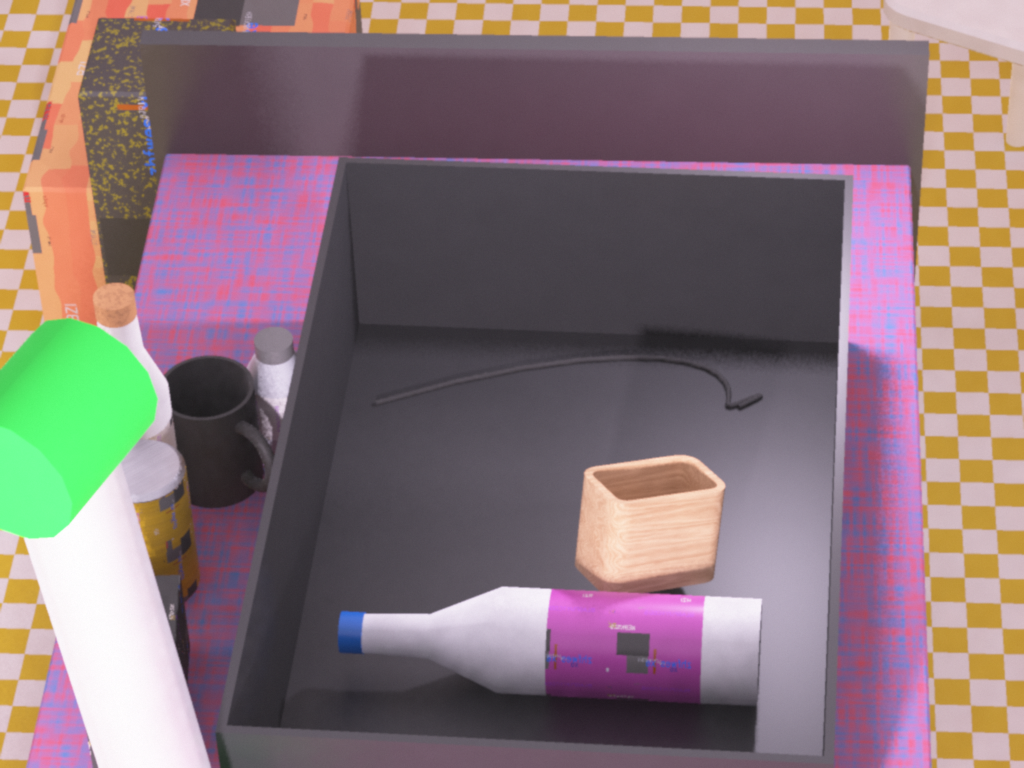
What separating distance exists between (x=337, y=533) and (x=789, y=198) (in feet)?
1.425

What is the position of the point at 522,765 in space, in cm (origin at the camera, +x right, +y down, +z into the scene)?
(0.7, 24.7, 216.6)

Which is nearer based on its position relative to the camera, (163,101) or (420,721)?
(420,721)

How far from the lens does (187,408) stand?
8.488ft

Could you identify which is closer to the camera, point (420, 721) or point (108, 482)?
point (108, 482)

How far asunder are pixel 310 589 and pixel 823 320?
48.0cm

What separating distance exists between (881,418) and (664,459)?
0.809ft

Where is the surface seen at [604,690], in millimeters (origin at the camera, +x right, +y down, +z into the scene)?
(66, 217, 2373)

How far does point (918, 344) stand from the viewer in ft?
12.906

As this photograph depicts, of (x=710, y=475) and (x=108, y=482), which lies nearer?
(x=108, y=482)

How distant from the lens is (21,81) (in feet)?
14.335

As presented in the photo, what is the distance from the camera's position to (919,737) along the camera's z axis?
2.376 m

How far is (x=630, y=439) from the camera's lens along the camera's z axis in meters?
2.609

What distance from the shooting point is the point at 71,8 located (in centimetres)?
448.6

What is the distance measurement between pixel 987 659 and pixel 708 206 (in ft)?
3.630

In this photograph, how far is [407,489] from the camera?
2.576m

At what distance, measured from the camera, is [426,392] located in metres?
2.657

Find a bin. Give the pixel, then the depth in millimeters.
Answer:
[649, 524], 2397 millimeters
